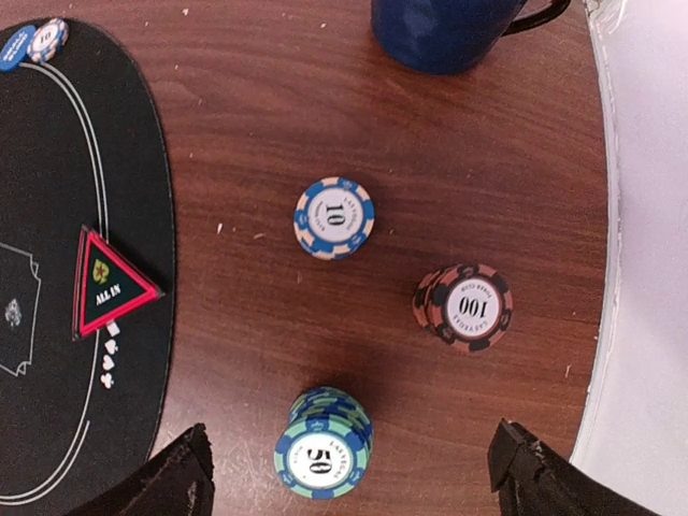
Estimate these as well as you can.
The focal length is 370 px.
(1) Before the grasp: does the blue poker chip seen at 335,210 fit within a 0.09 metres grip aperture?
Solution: Yes
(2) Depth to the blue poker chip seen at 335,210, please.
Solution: 0.186 metres
